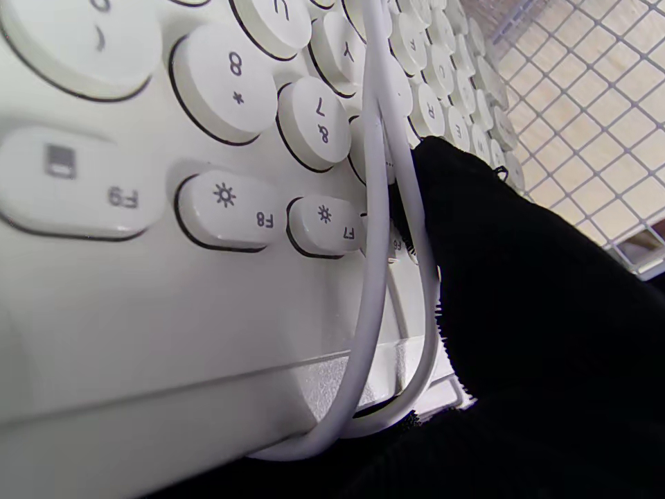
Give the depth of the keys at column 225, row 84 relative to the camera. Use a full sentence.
In camera coordinates, the keys at column 225, row 84 has a depth of 7.0 centimeters.
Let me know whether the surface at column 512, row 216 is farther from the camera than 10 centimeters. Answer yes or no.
No
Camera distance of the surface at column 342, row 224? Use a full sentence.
Seen from the camera, the surface at column 342, row 224 lies at a depth of 8.9 centimeters.
